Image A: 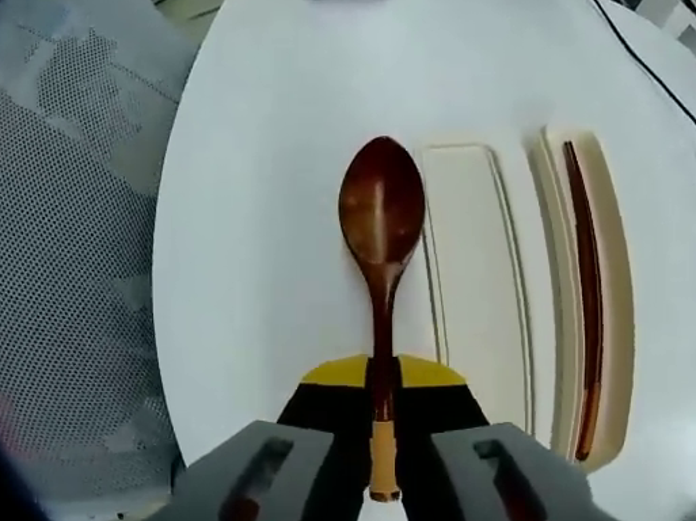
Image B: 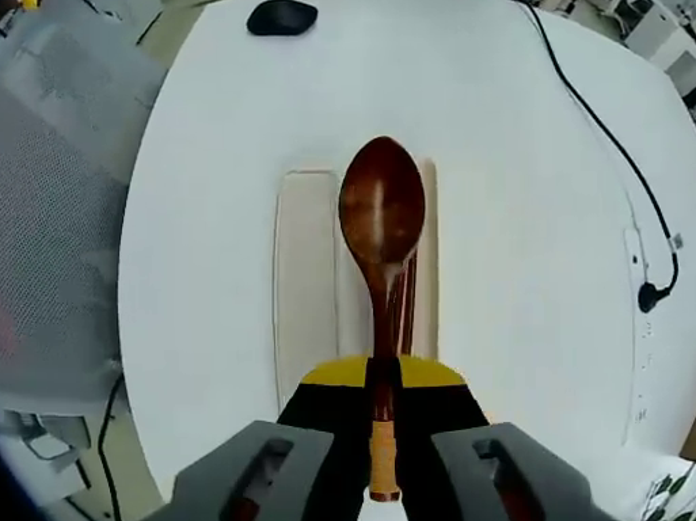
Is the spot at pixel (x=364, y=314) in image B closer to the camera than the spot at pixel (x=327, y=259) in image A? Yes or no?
no
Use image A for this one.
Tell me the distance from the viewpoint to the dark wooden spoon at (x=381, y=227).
around 12.8 cm
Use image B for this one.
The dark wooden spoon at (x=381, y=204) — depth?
around 12.9 cm
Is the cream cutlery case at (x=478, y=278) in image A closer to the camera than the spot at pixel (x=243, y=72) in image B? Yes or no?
yes
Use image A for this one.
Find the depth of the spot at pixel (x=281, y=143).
around 18.0 cm
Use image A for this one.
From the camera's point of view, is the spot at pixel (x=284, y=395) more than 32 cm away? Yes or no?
no
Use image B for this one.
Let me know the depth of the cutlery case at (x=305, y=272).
around 23.1 cm
